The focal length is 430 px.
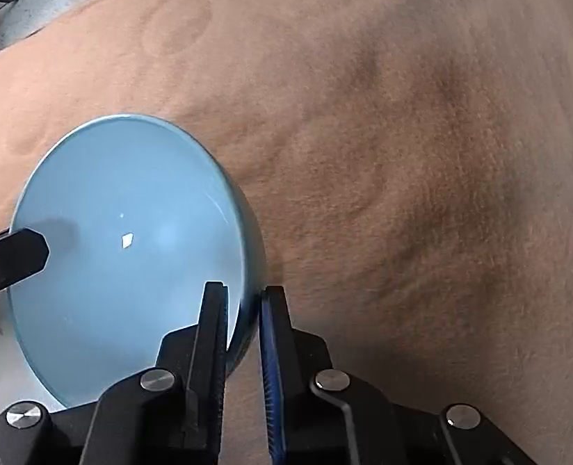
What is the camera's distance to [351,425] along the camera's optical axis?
0.229 ft

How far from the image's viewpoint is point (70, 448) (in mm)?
63

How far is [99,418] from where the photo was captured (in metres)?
0.065

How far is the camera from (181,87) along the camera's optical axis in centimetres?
23.9

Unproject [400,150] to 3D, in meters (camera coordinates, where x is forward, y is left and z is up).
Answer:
(0.192, -0.054, 0.037)

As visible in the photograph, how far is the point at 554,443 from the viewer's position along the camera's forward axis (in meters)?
0.150

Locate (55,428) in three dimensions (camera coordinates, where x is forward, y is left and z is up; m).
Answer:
(0.066, 0.042, -0.038)

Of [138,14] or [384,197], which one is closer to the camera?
[384,197]

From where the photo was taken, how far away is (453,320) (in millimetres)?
175

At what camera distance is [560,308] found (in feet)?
0.523

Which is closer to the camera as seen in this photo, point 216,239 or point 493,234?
point 216,239

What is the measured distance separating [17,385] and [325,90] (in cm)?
26.5

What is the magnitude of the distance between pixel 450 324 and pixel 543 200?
0.069m

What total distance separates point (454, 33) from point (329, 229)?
11.8cm

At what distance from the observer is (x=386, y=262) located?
188 millimetres

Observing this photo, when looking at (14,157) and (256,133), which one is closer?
(256,133)

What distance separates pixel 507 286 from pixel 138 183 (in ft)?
0.521

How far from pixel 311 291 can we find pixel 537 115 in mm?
136

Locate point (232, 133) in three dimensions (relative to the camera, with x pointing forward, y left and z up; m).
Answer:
(0.221, 0.028, 0.052)

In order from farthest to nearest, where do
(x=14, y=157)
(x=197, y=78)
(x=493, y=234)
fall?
(x=14, y=157) > (x=197, y=78) > (x=493, y=234)

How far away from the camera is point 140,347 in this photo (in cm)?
15.3

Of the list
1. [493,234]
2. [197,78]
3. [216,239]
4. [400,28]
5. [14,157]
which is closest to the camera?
[216,239]
